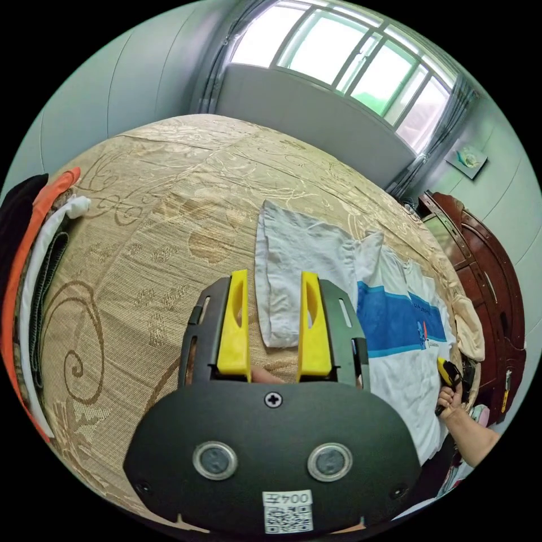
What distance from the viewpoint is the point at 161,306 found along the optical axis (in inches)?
8.03

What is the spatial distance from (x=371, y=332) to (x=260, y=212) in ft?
1.305

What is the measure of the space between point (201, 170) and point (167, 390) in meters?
0.564

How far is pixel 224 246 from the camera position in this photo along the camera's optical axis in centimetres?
30.0

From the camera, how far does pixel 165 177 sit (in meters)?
0.346

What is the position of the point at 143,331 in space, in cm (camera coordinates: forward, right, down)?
(17.4, -18.6, 7.8)

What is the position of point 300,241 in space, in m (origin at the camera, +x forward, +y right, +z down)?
(0.374, 0.065, -0.083)

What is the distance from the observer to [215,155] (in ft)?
1.633

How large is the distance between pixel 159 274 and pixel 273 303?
198 mm

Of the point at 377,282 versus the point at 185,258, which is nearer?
the point at 185,258

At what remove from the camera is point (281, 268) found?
0.310m

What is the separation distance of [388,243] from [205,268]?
734 millimetres

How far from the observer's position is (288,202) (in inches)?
18.54

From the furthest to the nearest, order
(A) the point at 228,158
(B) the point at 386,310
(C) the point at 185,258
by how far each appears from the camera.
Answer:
(A) the point at 228,158
(B) the point at 386,310
(C) the point at 185,258

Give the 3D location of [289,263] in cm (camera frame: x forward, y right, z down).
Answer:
(32.4, 3.4, -2.6)

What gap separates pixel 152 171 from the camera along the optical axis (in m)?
0.343

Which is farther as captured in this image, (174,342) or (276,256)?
(276,256)

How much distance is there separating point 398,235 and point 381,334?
2.448 feet

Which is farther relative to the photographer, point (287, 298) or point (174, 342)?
point (287, 298)

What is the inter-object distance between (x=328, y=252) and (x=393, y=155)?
2875 mm

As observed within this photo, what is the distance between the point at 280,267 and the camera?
31.1 centimetres

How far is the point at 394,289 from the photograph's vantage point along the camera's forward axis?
425 millimetres

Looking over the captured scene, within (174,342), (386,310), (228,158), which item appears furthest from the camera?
(228,158)
